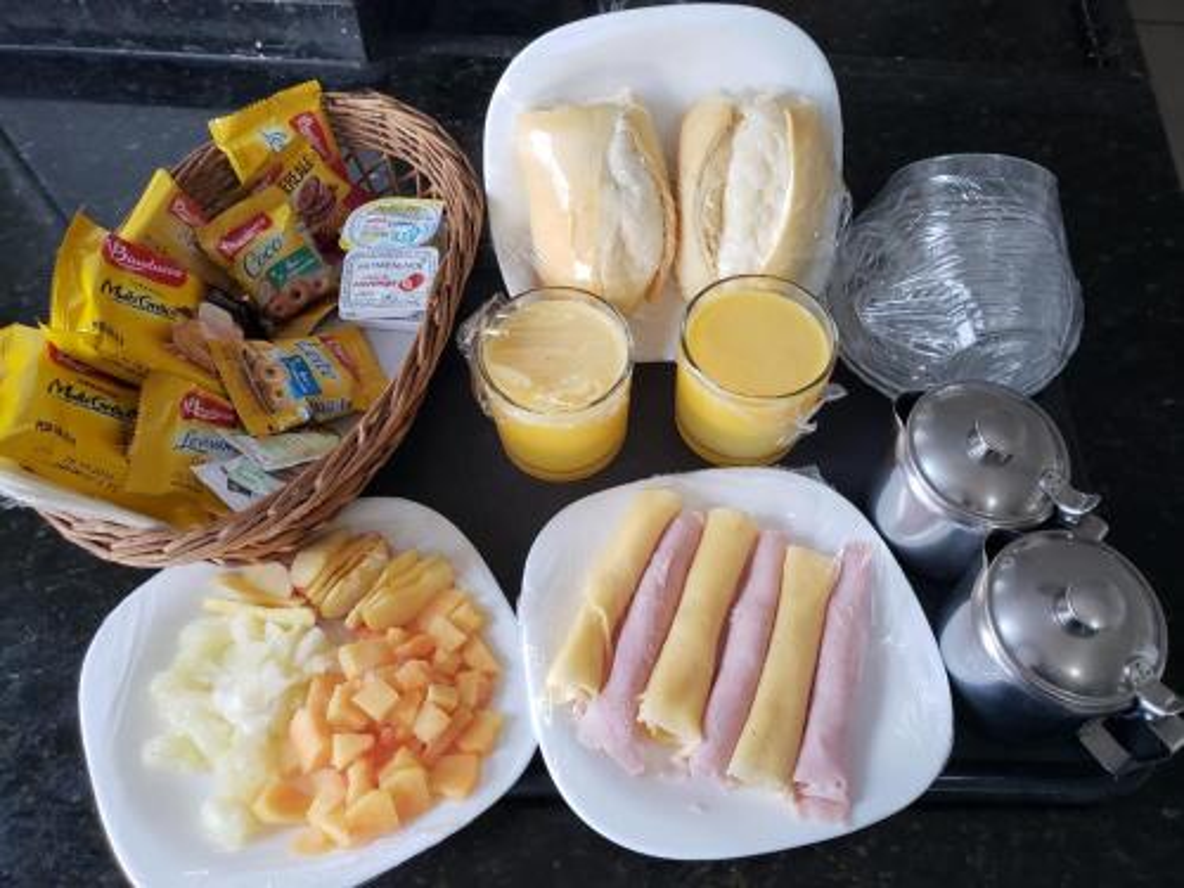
In this picture, how far from the camera is the wicker basket, in inches?
=> 25.1
Looking at the picture, what's the actual width of the silver metal pot at <969, 474>, in inches?
=> 3.7
Estimate the camera's range to the pink ham roll at <837, 692>. Give it in inches.
=> 24.4
Find the true width of the cheese slice at <787, 673>. Give it in inches.
=> 0.9
What would you say the width of the white oval plate at <709, 806> is, in inches?
=> 7.9
How far away does the silver metal pot at <969, 474> sit from the point where this was shot, in inches?
=> 24.2
